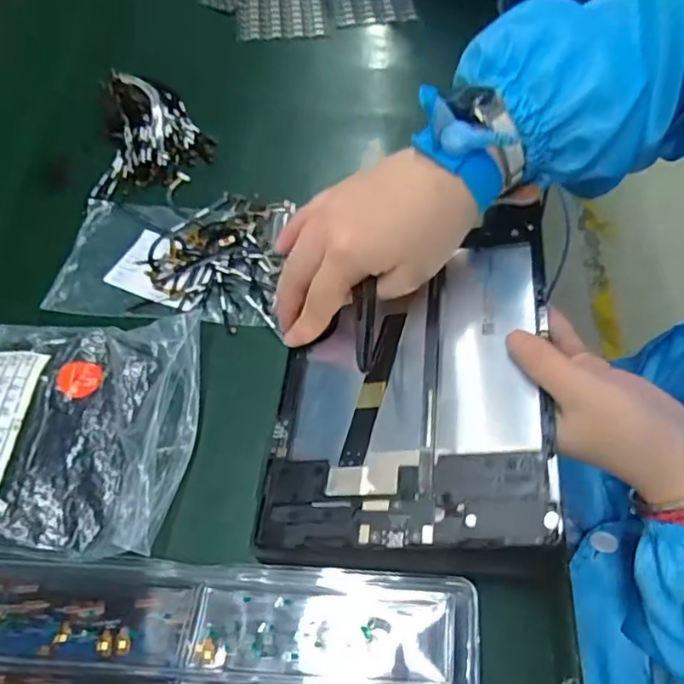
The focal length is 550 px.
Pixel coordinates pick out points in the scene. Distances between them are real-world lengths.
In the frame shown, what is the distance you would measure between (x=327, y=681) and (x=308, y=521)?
0.07 metres

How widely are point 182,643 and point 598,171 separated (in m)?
0.33

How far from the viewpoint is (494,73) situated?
11.59 inches

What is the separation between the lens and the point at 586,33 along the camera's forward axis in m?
0.28

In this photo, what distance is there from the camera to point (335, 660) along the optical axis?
25.1 centimetres

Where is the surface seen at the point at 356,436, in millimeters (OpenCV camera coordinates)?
(10, 51, 291)

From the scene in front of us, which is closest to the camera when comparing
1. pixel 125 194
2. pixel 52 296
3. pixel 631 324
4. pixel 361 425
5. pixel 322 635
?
pixel 322 635

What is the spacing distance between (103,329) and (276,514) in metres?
0.19

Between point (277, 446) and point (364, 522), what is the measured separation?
0.07m

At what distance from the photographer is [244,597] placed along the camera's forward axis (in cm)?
27.2

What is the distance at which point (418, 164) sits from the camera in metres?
0.29

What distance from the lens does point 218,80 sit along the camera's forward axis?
1.760 feet

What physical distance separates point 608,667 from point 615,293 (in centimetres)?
107.5

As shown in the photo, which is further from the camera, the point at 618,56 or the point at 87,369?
the point at 87,369

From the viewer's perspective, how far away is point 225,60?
1.784ft

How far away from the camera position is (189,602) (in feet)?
0.92

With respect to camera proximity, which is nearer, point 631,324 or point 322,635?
point 322,635

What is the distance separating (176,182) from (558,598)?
398 millimetres

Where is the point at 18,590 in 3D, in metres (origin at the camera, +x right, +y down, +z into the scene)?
(-0.162, 0.129, 0.302)

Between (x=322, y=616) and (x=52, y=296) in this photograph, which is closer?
(x=322, y=616)

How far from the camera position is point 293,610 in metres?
0.27

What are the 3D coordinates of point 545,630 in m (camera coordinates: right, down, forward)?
(0.104, 0.148, 0.258)

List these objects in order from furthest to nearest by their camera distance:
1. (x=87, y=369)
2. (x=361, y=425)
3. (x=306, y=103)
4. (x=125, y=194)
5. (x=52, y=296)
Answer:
(x=306, y=103) → (x=125, y=194) → (x=52, y=296) → (x=87, y=369) → (x=361, y=425)
